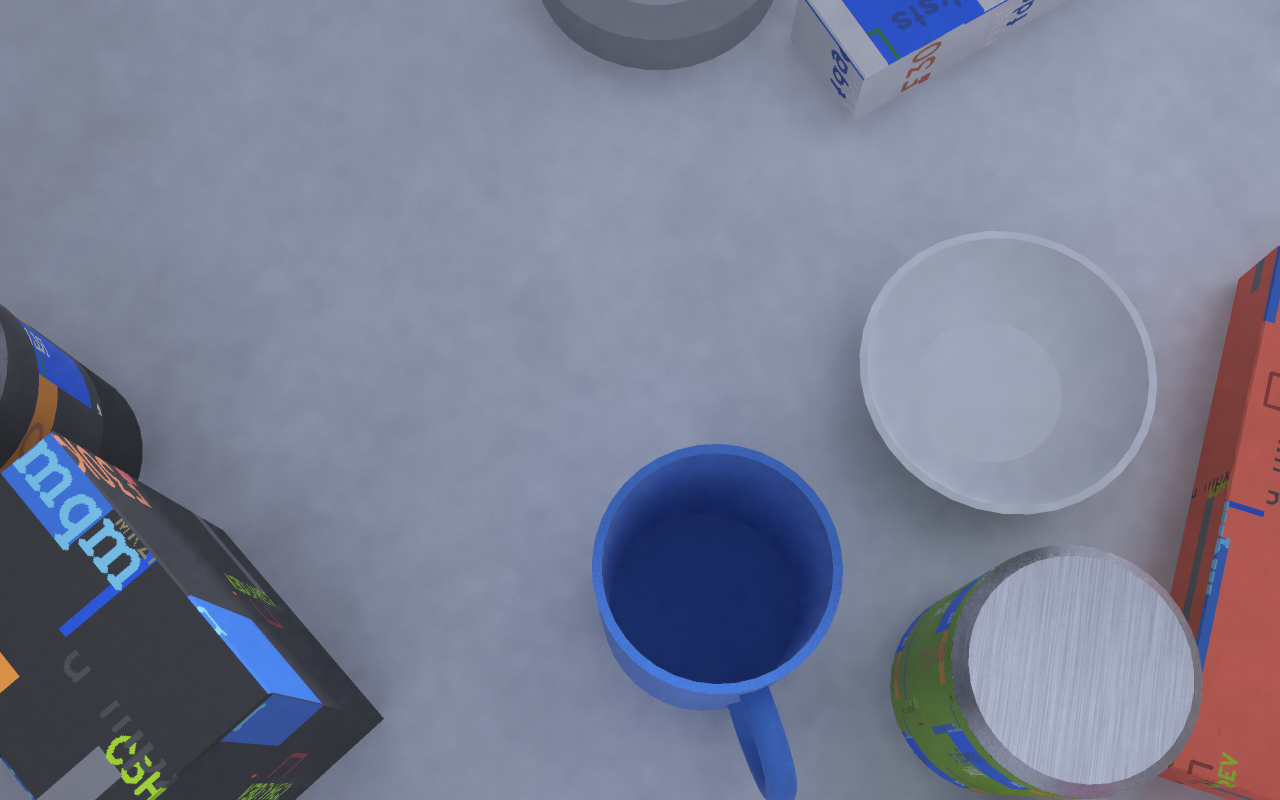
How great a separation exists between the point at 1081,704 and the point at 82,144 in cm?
44.6

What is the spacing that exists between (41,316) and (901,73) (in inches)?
14.25

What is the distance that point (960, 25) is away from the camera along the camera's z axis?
53.0cm

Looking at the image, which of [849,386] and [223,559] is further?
[849,386]

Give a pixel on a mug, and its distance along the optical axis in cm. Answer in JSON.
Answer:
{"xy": [719, 589], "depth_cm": 50.2}

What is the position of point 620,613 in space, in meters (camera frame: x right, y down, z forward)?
(-0.007, 0.080, 0.499)

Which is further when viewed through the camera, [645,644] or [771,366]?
[771,366]

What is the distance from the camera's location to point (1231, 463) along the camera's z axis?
48.3cm

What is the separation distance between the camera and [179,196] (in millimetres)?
551

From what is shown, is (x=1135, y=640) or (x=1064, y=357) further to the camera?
(x=1064, y=357)

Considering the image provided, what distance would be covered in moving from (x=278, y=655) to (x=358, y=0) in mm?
307

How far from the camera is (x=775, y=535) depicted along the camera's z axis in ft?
1.605

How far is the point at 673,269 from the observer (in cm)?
54.1

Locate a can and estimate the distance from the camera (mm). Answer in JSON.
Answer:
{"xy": [1050, 678], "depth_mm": 389}

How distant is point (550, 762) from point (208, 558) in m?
0.148

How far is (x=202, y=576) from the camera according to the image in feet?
1.279

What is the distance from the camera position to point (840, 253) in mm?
543

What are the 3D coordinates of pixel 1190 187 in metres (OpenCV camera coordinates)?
(0.228, -0.088, 0.551)

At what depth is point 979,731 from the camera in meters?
0.387
